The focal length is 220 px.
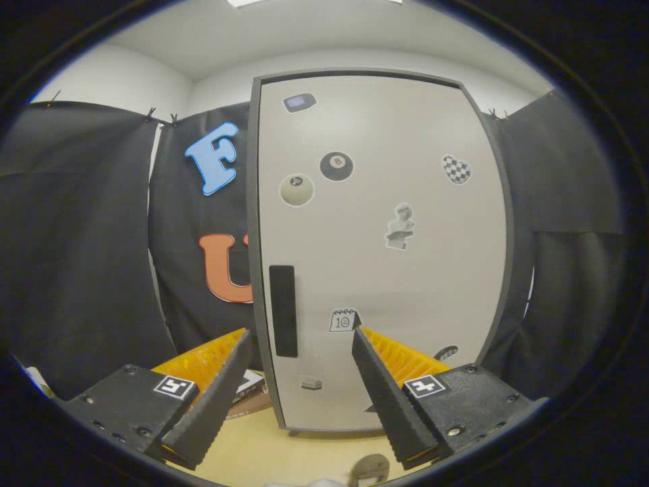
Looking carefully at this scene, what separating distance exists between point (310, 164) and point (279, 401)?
48.7 centimetres

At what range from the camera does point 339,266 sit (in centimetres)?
28.8

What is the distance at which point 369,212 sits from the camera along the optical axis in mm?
281

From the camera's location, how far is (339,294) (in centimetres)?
29.0

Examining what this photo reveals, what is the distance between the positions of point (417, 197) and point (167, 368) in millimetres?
323

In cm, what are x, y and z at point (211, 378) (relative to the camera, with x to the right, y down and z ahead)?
(-5.0, 7.3, 7.2)

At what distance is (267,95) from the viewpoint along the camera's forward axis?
0.283 meters

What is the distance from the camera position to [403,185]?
276 mm

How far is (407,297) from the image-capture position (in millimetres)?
284

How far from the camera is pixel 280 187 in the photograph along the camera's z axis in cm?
28.8

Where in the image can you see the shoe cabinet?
(379,251)

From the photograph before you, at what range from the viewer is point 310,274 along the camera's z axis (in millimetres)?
291

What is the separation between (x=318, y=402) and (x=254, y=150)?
516mm

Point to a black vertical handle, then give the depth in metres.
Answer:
[283,310], 0.295 metres

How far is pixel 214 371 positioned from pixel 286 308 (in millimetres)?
219

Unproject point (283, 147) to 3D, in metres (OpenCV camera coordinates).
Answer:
(-0.056, -0.160, 0.285)
